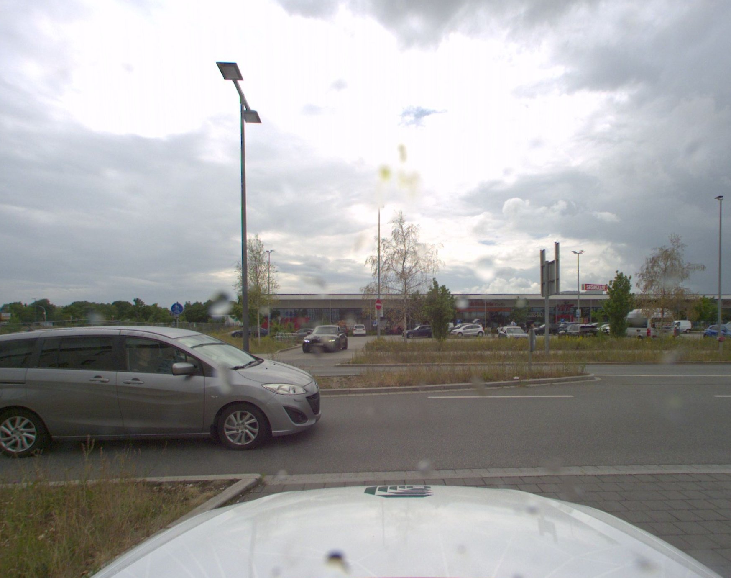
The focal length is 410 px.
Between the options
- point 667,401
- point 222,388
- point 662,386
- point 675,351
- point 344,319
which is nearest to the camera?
point 222,388

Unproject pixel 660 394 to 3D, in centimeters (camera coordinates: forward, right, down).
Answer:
(791, 619, 217)

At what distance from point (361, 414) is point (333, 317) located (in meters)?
62.2

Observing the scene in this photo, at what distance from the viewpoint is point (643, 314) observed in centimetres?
2274

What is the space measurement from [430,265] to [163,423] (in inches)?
786

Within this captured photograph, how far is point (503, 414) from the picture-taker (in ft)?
21.7

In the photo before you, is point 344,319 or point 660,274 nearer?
point 660,274

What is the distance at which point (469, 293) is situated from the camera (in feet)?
217

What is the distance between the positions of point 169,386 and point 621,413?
6.98m

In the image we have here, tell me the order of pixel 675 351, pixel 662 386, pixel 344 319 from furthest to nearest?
1. pixel 344 319
2. pixel 675 351
3. pixel 662 386

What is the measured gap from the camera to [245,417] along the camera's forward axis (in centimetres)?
524

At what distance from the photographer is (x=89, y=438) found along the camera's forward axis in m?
5.24

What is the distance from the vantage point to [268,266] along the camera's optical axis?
82.1 ft

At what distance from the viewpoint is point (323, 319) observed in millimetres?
68644

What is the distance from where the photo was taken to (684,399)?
7.48 metres

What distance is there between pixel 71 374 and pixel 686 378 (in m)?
13.4

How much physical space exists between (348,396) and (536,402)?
3783mm

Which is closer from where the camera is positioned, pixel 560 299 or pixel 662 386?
pixel 662 386

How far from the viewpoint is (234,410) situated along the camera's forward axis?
17.0 ft

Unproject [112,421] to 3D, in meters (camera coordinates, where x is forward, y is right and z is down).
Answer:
(5.26, -3.22, 1.68)

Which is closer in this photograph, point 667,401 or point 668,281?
point 667,401

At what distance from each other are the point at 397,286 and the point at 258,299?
26.9 ft

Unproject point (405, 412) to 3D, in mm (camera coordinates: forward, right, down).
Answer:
(6870, 704, 2133)
